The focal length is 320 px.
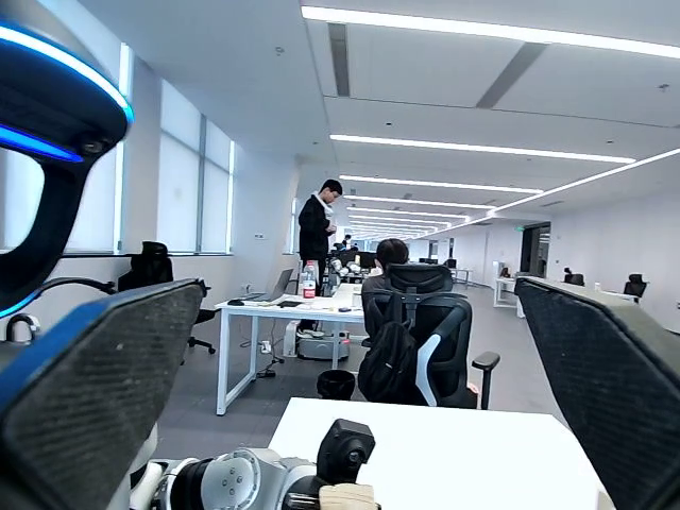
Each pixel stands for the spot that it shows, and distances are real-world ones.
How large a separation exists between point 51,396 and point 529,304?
0.10m

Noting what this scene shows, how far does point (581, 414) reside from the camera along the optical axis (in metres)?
0.07

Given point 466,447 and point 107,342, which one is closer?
point 107,342

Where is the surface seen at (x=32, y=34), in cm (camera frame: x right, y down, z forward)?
(-12.7, -9.2, 12.2)

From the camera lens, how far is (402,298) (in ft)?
4.36

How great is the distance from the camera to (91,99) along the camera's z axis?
0.513ft

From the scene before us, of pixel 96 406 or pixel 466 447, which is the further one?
pixel 466 447

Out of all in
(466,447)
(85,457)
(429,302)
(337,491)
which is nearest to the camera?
(85,457)

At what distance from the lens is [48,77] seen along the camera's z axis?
0.444 ft

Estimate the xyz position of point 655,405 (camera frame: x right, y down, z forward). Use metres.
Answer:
(0.049, 0.022, 0.052)

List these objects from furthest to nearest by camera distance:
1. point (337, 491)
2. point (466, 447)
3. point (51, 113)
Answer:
point (466, 447)
point (337, 491)
point (51, 113)

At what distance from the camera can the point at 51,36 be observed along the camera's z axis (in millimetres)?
129

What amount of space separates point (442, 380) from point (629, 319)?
1.35 m

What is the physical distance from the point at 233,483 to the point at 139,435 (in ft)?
0.94

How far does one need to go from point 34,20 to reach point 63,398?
170 millimetres

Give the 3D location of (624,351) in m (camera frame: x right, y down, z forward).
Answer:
(0.049, 0.015, 0.058)

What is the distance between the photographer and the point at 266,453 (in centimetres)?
31.4

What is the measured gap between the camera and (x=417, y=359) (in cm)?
129.3

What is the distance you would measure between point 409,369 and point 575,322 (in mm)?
1279

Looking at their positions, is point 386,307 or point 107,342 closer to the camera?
point 107,342

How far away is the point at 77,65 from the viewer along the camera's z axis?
0.14 m

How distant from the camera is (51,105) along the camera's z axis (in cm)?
14.7

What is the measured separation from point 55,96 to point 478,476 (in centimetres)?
75.3
